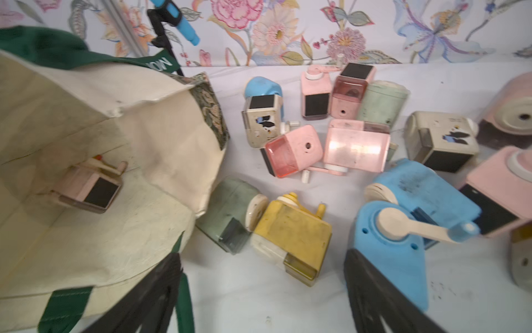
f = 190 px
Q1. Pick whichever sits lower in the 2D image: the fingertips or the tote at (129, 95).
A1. the fingertips

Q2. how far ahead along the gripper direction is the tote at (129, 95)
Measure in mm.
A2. 120 millimeters

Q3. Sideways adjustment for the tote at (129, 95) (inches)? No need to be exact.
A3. 5 inches to the left

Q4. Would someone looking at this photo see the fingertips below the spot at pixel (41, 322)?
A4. no

